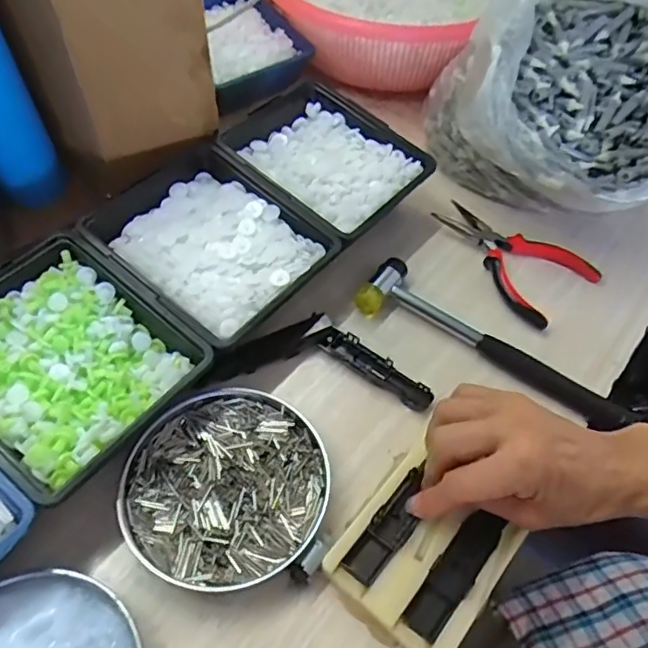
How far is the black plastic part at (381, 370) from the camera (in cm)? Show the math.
Opposite edges: (320, 330), (430, 404)
Real size across the view ≈ 10.7 cm
Apparent size = √((430 − 320)² + (404 − 330)²) = 133 px
Focal length ≈ 560 px
Distance from the camera = focal length × real size / apparent size = 560 × 10.7 / 133 = 45.1 cm
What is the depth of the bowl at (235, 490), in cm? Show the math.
Opposite edges: (118, 490), (330, 490)
Real size across the view ≈ 14.5 cm
Apparent size = 330 − 118 = 212 px
Distance from the camera = focal length × real size / apparent size = 560 × 14.5 / 212 = 38.3 cm
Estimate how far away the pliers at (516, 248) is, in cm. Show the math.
Opposite edges: (430, 212), (545, 327)
Real size across the view ≈ 15.2 cm
Apparent size = √((545 − 430)² + (327 − 212)²) = 163 px
Distance from the camera = focal length × real size / apparent size = 560 × 15.2 / 163 = 52.2 cm
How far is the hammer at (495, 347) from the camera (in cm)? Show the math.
Opposite edges: (373, 274), (611, 430)
Real size across the view ≈ 23.6 cm
Apparent size = √((611 − 373)² + (430 − 274)²) = 285 px
Distance from the camera = focal length × real size / apparent size = 560 × 23.6 / 285 = 46.4 cm
